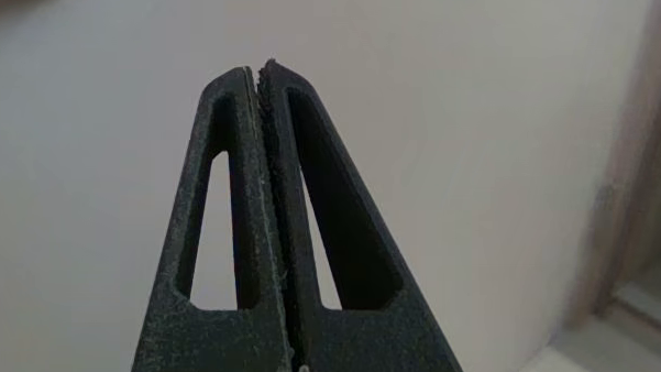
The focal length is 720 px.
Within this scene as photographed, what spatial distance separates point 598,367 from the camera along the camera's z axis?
124.5 centimetres

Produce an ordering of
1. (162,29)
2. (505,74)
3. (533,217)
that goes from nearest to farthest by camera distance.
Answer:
(162,29)
(505,74)
(533,217)

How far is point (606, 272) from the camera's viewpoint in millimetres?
1273

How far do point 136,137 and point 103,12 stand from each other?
91mm

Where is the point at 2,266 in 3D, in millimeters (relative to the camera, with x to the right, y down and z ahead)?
(-204, 52, 422)

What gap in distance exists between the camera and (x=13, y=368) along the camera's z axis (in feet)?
1.52

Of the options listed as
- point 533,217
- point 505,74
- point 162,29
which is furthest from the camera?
point 533,217

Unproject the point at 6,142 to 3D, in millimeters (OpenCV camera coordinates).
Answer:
(-187, -24, 386)

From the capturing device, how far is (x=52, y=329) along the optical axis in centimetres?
47.5

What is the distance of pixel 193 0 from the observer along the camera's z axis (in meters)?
0.44

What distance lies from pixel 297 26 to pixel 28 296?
0.27 metres

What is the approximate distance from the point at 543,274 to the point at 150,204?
77.7cm

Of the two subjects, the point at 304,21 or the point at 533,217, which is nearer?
the point at 304,21

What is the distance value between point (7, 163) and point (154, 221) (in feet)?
0.43

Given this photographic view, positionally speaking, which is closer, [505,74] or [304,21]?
[304,21]

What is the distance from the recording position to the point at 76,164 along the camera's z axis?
1.405ft

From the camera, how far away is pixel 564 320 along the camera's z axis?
4.251 feet

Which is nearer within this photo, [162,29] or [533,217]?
[162,29]

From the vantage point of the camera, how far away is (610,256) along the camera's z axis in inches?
49.32

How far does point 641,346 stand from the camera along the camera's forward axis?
1281mm

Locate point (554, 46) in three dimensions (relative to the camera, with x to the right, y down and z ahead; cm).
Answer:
(23.9, -15.4, 82.8)

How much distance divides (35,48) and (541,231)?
81.5cm

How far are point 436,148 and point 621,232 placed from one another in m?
0.60
